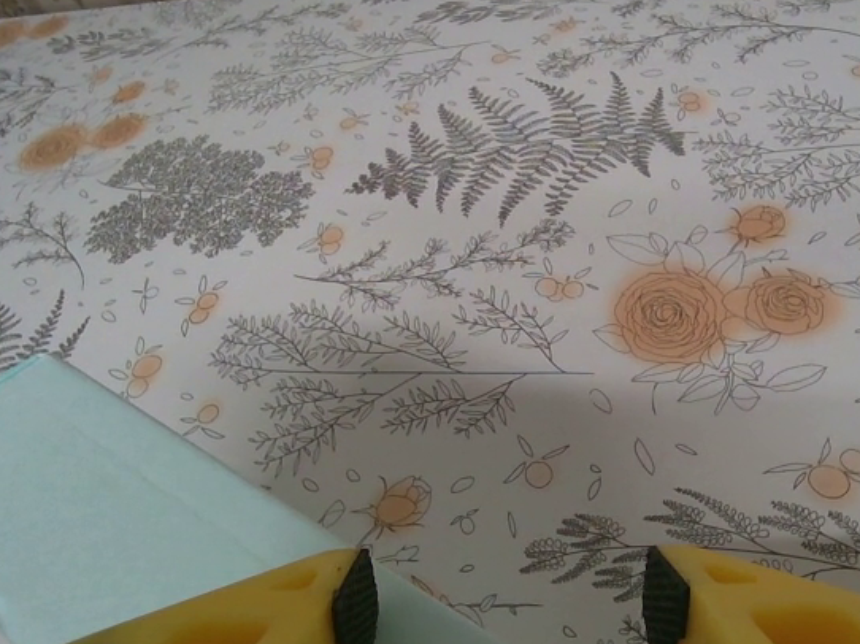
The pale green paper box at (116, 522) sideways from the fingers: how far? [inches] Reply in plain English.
The lateral offset of the pale green paper box from the gripper fingertips is 2.8 inches left.

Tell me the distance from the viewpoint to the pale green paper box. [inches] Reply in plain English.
The depth of the pale green paper box is 4.4 inches.

